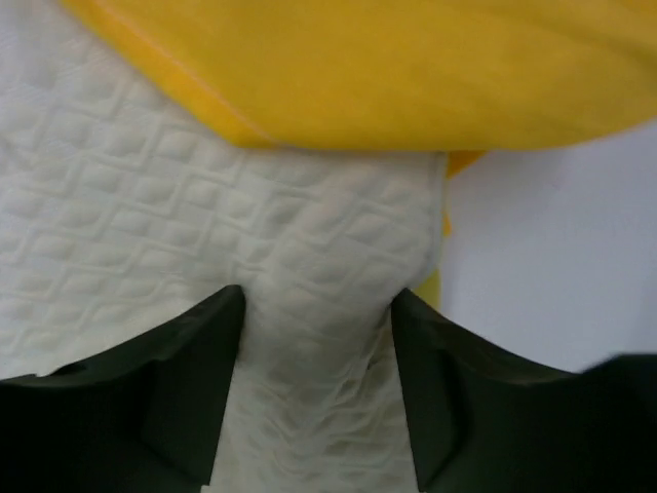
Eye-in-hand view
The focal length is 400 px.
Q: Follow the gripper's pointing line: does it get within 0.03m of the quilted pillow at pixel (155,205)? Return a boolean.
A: False
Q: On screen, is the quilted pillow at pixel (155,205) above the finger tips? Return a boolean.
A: True.
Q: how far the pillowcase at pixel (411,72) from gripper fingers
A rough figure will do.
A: Close to 8cm.
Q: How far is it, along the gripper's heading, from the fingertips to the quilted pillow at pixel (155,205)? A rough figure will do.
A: Roughly 2cm ahead of the tips.
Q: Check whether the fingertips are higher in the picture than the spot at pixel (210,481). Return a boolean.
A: True.
